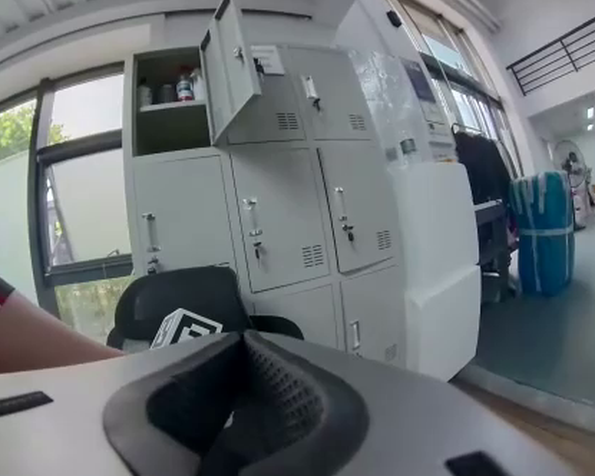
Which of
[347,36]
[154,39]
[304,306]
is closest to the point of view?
[304,306]

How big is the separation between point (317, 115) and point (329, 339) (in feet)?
2.58

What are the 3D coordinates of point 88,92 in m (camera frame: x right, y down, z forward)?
(-1.518, -1.131, 0.952)

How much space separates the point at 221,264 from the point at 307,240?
0.28m

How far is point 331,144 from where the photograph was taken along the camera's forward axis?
756mm

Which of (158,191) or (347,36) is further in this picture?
(347,36)

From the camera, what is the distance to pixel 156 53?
1.717 feet

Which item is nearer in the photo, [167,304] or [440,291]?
[167,304]

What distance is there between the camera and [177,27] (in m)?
0.94

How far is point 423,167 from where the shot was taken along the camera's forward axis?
35.23 inches

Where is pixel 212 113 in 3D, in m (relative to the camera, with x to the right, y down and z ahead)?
(-0.250, -0.394, 0.586)

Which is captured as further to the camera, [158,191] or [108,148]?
[108,148]

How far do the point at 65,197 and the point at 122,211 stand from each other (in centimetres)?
46.7

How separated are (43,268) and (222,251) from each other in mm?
1390

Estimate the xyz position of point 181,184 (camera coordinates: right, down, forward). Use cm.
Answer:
(-32.8, -15.6, 55.2)

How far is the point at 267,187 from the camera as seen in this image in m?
0.65

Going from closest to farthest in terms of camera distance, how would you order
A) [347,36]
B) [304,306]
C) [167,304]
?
[167,304]
[304,306]
[347,36]

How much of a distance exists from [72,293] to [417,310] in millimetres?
1915

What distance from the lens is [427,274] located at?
885 millimetres

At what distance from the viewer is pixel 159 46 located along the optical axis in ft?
1.70

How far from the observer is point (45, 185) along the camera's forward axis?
2.695 ft

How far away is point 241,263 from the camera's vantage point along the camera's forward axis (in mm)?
619

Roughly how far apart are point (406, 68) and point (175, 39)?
199.7 cm
